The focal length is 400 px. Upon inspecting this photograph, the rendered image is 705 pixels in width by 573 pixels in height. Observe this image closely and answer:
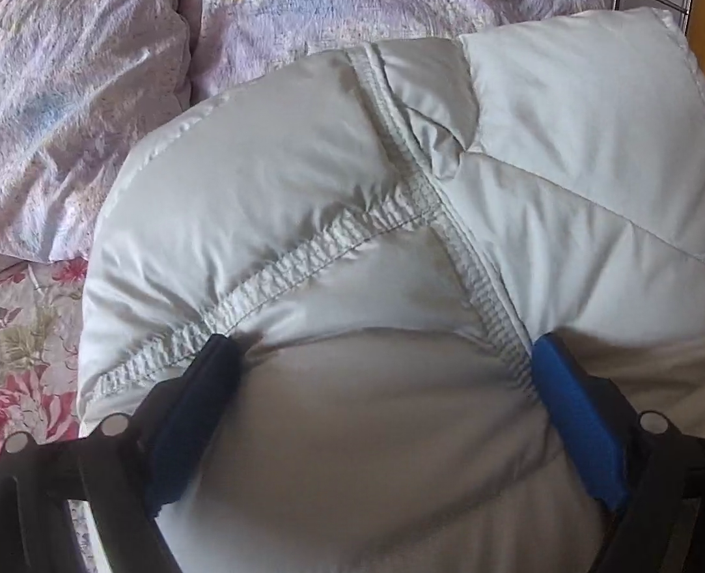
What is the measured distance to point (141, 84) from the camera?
0.280 metres

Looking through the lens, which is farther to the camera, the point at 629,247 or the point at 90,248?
the point at 90,248

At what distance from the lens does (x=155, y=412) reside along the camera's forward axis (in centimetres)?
8.0

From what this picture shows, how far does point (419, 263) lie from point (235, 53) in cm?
31.0

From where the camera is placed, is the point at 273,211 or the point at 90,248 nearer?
the point at 273,211

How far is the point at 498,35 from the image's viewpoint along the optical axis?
121mm

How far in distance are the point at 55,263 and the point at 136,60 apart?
20.7 centimetres

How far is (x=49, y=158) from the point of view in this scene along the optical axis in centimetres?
25.9

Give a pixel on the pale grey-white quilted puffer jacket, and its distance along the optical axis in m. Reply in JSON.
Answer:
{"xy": [455, 219], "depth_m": 0.115}

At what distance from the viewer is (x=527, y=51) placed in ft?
0.366

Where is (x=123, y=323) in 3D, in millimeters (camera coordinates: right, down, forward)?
(-77, 14, 118)

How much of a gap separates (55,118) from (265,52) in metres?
0.206

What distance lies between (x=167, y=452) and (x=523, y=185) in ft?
0.381

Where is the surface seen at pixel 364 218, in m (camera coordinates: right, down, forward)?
(0.004, -0.020, 0.115)

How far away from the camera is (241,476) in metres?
0.095

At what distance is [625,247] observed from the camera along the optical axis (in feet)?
0.310

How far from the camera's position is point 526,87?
4.34 inches

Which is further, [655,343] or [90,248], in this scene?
[90,248]
